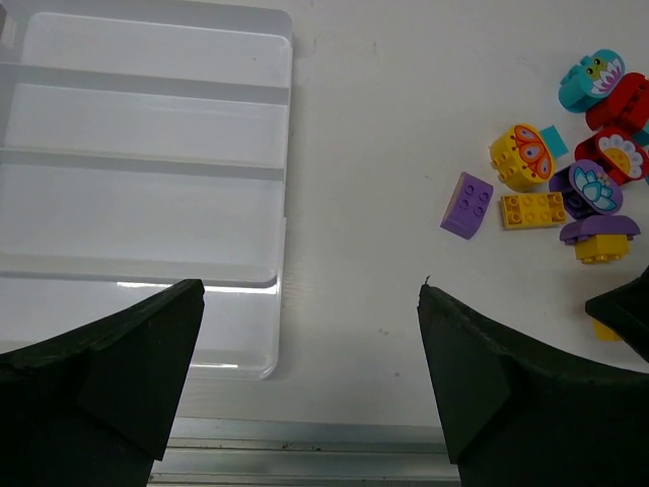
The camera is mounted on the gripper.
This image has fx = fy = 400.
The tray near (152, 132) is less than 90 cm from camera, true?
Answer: Yes
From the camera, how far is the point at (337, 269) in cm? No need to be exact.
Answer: Somewhere near 38 cm.
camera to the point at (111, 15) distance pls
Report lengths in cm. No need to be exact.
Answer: 39 cm.
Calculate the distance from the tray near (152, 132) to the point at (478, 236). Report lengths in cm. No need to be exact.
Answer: approx 33 cm
